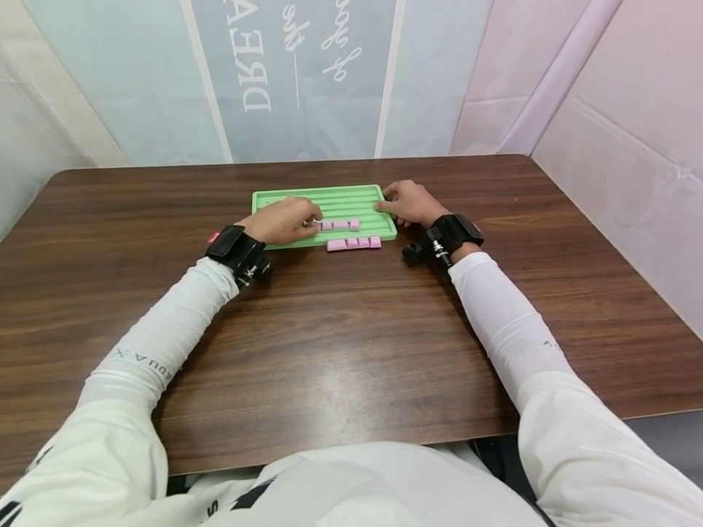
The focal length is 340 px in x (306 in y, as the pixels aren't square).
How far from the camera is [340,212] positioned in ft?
1.911

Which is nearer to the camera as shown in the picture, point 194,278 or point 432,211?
point 194,278

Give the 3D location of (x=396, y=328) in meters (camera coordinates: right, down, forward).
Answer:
(0.061, 0.097, 0.455)

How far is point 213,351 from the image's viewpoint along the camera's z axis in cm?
41.8

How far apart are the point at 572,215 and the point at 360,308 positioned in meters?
0.457

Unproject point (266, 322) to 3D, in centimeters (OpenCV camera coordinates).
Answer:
(-11.4, 8.7, 44.9)

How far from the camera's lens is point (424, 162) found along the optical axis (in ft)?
2.437

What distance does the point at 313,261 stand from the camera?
1.719 feet

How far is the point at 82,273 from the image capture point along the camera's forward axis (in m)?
0.488

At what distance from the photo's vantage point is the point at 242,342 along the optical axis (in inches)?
16.89

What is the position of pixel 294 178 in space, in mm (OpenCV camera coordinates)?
(-114, -189, 675)

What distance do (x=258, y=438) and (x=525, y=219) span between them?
568 mm

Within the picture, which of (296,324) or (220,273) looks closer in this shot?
(220,273)

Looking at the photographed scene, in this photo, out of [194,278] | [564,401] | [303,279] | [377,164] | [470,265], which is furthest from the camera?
[377,164]

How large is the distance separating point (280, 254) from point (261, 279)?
55 millimetres

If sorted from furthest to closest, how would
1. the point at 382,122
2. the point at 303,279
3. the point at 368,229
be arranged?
the point at 382,122, the point at 368,229, the point at 303,279

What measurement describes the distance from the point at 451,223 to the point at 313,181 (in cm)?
31.3

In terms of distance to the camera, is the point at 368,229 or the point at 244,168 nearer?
the point at 368,229

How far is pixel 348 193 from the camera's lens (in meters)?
0.621

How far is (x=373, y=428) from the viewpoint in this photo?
14.41 inches

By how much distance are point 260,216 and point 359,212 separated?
0.196 metres

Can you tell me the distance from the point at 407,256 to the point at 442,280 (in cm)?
6.6

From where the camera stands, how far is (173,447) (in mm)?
344
